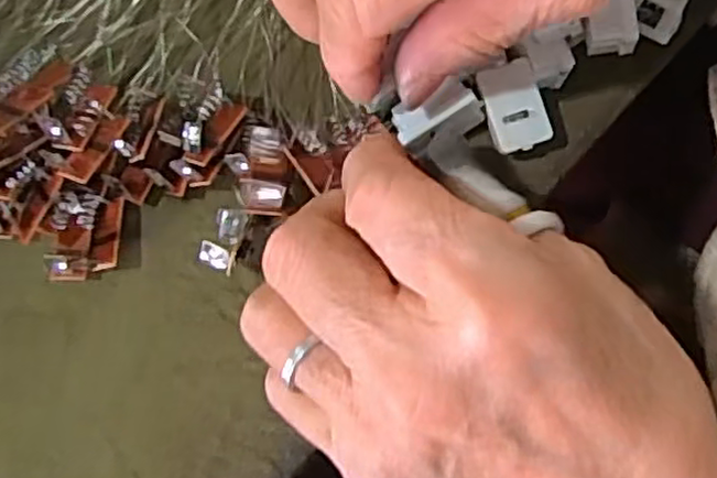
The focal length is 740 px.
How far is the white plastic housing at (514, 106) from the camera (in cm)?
22.5
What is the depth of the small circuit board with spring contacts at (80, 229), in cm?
22.1
